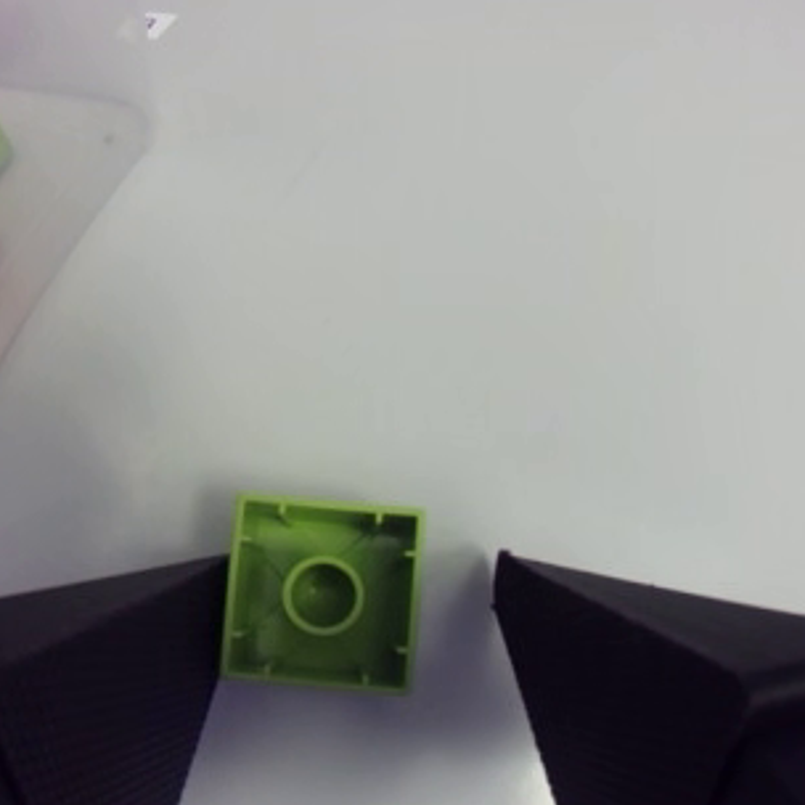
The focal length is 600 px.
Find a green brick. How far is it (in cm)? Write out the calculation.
Location: (321, 605)
Edge pixels: (229, 586), (417, 602)
Span in the image = sqrt((417 - 229)^2 + (602 - 586)^2) = 189 px
Real span: about 3.3 cm
Distance = focal length * real span / span in the image = 600 * 3.3 / 189 = 10.5 cm
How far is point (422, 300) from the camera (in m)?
0.136
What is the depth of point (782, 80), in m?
0.180
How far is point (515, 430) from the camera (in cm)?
12.8
